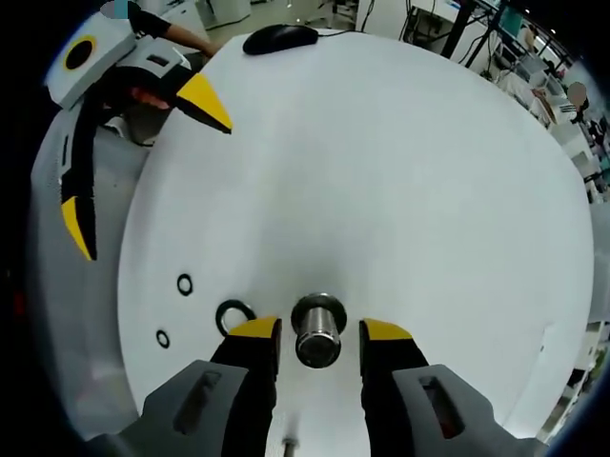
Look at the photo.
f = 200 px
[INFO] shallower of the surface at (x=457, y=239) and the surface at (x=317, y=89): the surface at (x=457, y=239)
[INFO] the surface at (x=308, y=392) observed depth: 12.4 cm
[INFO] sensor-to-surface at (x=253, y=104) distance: 17.6 cm
